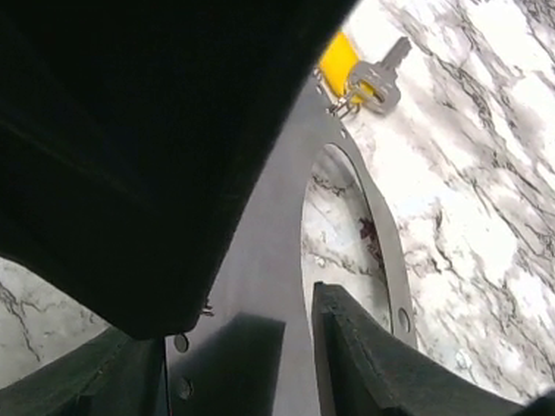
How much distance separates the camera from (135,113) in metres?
0.06

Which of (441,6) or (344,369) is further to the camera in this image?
(441,6)

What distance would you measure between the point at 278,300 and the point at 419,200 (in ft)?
0.37

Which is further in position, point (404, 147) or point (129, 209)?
point (404, 147)

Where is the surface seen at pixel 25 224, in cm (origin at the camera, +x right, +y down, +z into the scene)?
(-3.3, 0.2, 7.5)

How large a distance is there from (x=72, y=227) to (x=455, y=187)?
20.9 centimetres

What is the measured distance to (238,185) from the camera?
0.06 meters

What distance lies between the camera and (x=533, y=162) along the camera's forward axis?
0.28m

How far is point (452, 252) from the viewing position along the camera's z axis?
24.0cm

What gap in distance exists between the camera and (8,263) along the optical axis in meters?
0.18

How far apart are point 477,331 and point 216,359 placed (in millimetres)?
136

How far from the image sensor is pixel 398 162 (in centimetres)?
25.1

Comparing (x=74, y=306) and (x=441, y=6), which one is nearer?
(x=74, y=306)

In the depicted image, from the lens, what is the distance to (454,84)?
283 millimetres

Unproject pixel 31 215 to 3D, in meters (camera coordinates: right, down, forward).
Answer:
(-0.032, 0.001, 0.074)

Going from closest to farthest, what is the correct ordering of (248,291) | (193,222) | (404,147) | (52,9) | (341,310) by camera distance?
(52,9)
(193,222)
(341,310)
(248,291)
(404,147)

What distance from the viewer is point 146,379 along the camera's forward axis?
3.80 inches

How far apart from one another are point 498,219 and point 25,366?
0.20 metres

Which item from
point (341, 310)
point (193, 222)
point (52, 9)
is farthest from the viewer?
point (341, 310)

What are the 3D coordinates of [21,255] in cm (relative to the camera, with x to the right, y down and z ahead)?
(-3.5, 0.6, 7.7)

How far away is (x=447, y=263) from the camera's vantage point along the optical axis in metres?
0.24

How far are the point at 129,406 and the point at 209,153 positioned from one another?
1.83 inches

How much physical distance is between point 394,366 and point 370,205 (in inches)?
5.85
